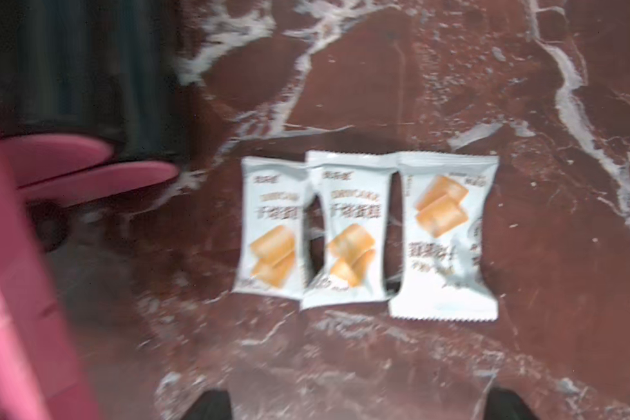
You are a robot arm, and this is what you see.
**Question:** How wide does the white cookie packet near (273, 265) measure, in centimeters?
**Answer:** 3.7 cm.

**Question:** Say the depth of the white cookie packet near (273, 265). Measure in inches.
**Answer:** 9.8 in.

